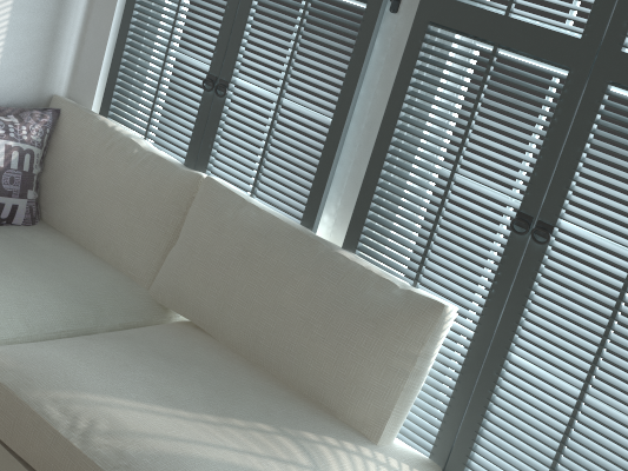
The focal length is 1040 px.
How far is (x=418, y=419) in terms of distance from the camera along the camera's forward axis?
2.40 m

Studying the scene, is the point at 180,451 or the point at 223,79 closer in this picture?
the point at 180,451

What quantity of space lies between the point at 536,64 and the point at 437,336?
620mm

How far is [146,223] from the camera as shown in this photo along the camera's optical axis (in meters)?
2.74

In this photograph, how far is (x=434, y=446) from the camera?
2.36 meters

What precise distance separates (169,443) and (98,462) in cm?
15

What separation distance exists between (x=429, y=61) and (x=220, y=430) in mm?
916

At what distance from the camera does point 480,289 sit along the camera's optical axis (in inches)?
89.9

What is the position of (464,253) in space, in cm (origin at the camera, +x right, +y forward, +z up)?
(32, 230, -4)

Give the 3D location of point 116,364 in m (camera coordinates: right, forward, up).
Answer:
(-0.43, 2.27, -0.28)

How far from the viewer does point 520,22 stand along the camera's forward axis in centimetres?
218

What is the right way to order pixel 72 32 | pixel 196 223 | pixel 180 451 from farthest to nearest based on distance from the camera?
1. pixel 72 32
2. pixel 196 223
3. pixel 180 451

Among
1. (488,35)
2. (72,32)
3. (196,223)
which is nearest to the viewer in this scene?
(488,35)

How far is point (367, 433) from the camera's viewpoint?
90.7 inches

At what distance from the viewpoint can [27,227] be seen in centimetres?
288

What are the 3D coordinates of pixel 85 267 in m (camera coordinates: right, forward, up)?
(-0.60, 2.71, -0.09)

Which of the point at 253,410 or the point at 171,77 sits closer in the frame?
the point at 253,410

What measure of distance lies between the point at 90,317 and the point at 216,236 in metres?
0.37

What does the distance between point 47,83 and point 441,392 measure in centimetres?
148

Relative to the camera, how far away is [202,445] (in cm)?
204

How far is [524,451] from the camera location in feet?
7.30

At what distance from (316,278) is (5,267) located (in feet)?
2.60
